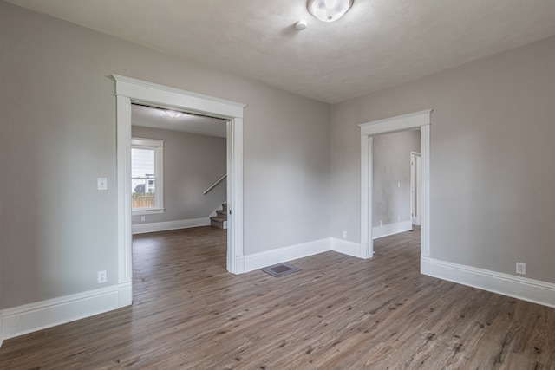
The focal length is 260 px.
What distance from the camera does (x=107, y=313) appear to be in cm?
253

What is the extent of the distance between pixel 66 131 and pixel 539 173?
4.72 meters

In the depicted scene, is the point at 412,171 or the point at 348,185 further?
the point at 412,171

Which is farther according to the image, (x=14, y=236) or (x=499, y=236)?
(x=499, y=236)

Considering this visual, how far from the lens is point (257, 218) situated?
12.5ft

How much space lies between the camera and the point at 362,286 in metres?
3.20

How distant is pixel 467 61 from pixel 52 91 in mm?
4424

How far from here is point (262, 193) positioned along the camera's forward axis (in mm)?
3840

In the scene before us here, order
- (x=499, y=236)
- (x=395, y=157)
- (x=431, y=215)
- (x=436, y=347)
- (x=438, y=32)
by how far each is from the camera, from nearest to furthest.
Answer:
(x=436, y=347) → (x=438, y=32) → (x=499, y=236) → (x=431, y=215) → (x=395, y=157)

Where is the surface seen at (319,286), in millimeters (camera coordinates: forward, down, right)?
(3203, 1254, 520)

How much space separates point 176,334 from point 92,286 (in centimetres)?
102

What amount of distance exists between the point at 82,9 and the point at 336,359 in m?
3.51

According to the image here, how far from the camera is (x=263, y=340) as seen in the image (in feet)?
6.98

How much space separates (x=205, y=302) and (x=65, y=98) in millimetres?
2397

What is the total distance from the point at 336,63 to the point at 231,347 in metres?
3.18

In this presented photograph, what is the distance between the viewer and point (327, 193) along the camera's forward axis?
4770mm

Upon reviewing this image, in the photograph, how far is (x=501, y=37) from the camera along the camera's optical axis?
8.60 feet

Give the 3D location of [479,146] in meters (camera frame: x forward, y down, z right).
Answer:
(3.11, -0.46, 2.43)

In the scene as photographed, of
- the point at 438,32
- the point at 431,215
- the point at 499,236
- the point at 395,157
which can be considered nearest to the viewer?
the point at 438,32

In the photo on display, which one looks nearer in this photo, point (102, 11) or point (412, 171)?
point (102, 11)

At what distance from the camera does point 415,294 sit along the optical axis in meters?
2.97

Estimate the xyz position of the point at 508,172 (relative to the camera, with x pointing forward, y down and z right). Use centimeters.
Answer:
(291, -15, 259)

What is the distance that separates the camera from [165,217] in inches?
273
